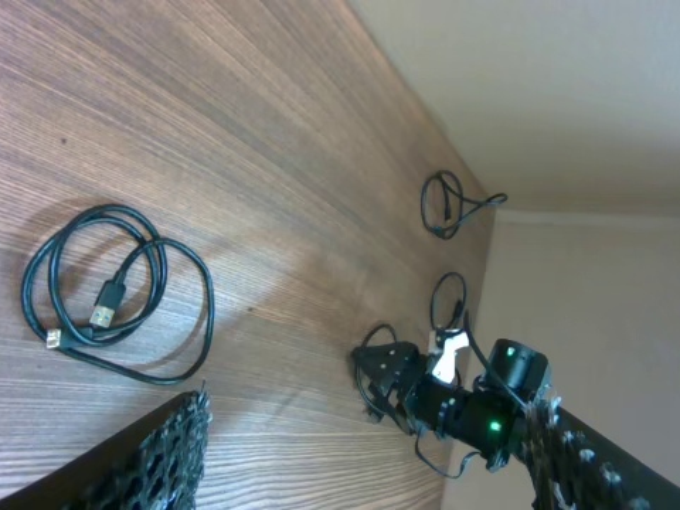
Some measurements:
**Question:** Please report the distance between the lens and pixel x=14, y=427. Answer in millimetres. Format: JSON
**Answer:** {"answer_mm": 314}

**Question:** Depth reading at pixel x=207, y=85, in millimetres? Format: JSON
**Answer:** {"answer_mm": 410}

**Question:** depth of pixel x=454, y=325
Answer in millimetres. Format: JSON
**Answer:** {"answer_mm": 897}

**Question:** Estimate the extra distance from the camera to pixel x=660, y=123 compared with pixel x=275, y=247. Answer in millimetres. Format: JSON
**Answer:** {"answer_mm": 108}

